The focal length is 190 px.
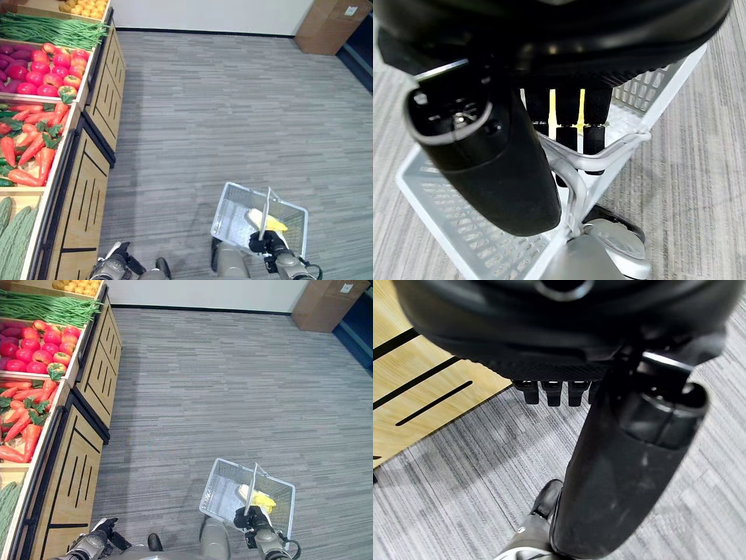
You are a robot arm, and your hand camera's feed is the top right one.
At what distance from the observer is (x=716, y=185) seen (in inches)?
22.44

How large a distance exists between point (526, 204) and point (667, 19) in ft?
0.24

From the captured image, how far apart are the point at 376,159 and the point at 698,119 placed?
131.3 centimetres

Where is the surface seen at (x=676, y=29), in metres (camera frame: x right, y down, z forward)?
(0.034, -0.032, 0.059)

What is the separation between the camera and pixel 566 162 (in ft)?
0.34

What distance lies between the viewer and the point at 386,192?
2.572ft

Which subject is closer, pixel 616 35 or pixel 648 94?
pixel 616 35

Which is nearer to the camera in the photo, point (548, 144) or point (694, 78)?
point (548, 144)

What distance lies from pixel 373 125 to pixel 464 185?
1259mm

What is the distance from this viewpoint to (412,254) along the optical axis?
0.66m

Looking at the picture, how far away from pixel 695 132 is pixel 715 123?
69 mm

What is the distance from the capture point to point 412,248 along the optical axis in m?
0.67

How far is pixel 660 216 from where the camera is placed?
22.24 inches

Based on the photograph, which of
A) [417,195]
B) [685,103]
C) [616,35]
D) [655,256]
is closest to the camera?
[616,35]

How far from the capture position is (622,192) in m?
0.60

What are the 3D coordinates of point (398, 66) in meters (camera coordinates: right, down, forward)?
(-0.050, -0.023, 0.061)

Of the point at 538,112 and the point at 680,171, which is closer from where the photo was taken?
the point at 538,112

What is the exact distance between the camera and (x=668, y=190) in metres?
0.59

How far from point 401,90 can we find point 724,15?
129.6cm

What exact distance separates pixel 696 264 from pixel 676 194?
186mm

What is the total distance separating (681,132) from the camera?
2.112ft

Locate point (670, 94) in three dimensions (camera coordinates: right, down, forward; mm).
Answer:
(134, -55, 243)

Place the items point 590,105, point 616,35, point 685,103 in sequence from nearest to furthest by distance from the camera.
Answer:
point 616,35, point 590,105, point 685,103
